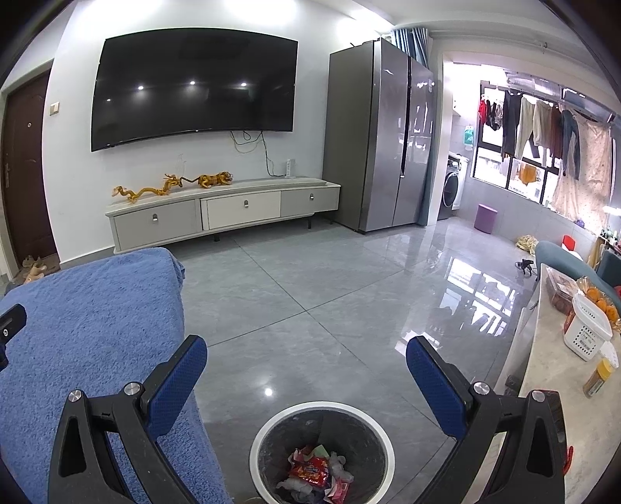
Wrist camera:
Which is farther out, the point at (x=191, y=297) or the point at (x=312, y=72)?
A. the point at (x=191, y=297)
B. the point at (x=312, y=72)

B

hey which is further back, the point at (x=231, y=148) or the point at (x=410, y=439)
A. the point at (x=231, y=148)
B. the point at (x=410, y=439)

A

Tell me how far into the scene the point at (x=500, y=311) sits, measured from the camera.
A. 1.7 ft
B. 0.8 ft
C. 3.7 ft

C

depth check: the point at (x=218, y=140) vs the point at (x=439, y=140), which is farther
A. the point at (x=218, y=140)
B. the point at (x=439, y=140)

B

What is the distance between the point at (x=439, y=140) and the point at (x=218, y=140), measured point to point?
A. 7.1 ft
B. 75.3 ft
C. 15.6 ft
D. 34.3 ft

A

